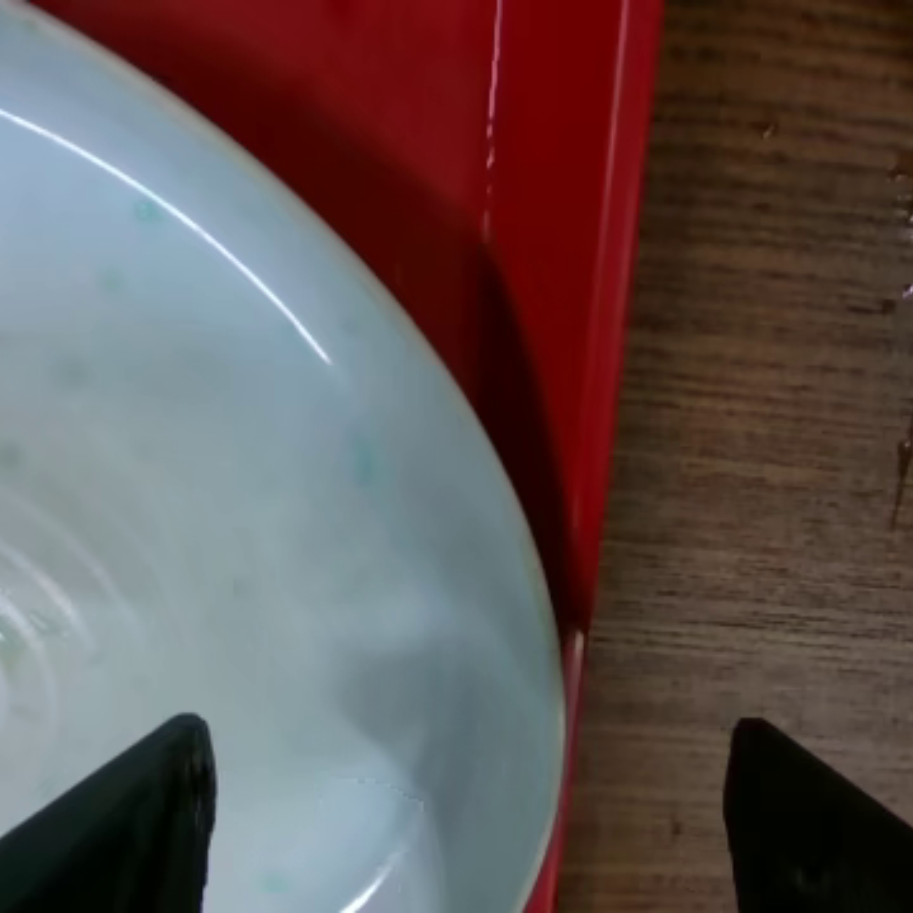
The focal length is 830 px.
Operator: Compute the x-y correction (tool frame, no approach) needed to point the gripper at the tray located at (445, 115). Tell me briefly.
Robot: That's 0.3 centimetres left and 6.7 centimetres up.
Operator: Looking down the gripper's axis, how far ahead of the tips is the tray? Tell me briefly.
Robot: Still 3.1 centimetres.
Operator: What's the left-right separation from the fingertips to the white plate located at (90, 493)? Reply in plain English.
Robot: 5.0 centimetres left to line up with the white plate located at (90, 493).
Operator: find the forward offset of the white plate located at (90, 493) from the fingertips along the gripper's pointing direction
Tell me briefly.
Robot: Around 2.4 centimetres to go.
